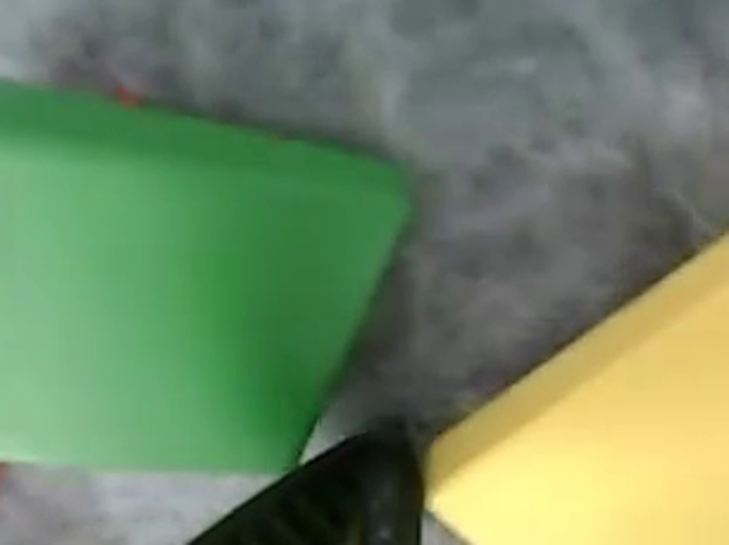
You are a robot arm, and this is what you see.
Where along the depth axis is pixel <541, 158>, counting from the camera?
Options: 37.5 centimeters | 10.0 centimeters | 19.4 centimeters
10.0 centimeters
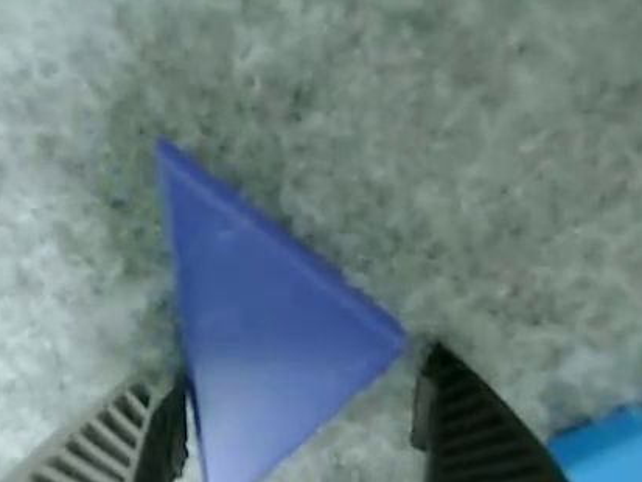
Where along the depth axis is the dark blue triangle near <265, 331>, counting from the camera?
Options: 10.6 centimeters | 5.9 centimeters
10.6 centimeters
